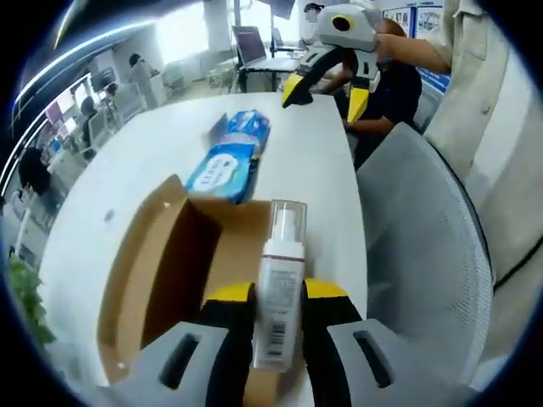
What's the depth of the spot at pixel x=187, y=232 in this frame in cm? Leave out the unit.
22.4
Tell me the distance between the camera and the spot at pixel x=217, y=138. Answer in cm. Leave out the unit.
40.7
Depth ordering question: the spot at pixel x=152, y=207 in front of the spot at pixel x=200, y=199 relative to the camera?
nope
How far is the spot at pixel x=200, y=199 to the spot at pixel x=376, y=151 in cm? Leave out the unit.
33.7
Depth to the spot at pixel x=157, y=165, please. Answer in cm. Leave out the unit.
42.2
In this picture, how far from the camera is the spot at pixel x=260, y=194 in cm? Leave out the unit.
34.2
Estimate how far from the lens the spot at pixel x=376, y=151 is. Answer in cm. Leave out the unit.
32.1
